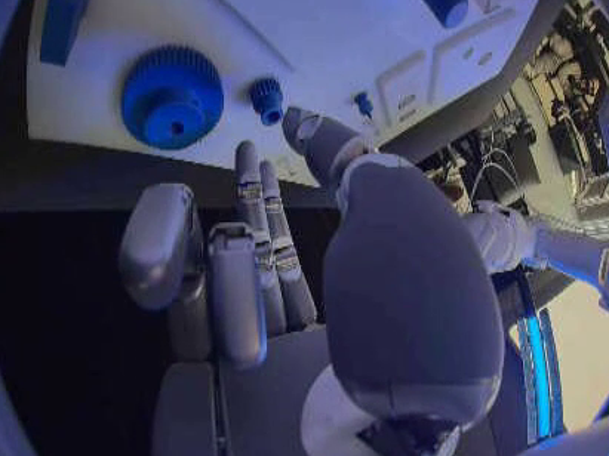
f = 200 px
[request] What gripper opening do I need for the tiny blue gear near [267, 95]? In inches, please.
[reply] 0.7
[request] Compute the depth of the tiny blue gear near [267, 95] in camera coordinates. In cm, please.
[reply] 11.7
